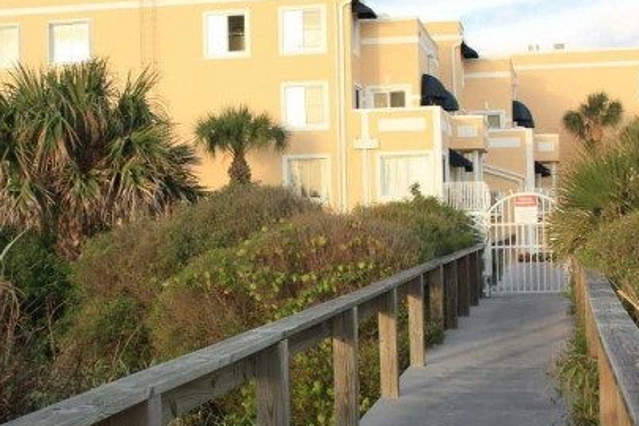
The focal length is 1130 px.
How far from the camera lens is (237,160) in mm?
34286

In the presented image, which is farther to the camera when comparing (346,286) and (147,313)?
(147,313)

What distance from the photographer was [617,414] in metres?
4.45

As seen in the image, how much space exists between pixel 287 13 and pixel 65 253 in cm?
1883

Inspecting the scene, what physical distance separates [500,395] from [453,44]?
37.6 metres

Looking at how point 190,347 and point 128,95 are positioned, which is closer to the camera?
point 190,347

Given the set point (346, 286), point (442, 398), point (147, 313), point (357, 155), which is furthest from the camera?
point (357, 155)

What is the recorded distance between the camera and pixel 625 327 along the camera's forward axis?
17.4ft

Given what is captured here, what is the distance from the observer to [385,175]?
1355 inches

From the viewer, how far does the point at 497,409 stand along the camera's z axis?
29.6ft

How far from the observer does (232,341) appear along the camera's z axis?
5344mm

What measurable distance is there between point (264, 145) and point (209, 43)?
13.4ft

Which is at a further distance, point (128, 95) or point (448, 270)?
point (128, 95)

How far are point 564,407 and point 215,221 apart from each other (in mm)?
8056

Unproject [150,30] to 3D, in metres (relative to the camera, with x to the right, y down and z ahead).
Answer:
(-5.43, -5.86, 36.15)

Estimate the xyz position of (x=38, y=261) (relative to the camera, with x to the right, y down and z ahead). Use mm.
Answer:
(-4227, 724, 16925)

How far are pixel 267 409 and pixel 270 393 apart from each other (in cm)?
9

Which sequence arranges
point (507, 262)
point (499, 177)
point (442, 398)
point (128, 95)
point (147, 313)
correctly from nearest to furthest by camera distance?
point (442, 398) → point (147, 313) → point (128, 95) → point (507, 262) → point (499, 177)

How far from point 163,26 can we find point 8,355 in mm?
32395

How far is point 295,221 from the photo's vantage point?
13569 mm

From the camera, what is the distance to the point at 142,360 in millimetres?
13939

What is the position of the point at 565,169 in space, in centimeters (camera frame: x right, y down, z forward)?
(304, -54, 1393)

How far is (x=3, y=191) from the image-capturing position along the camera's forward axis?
1755 cm
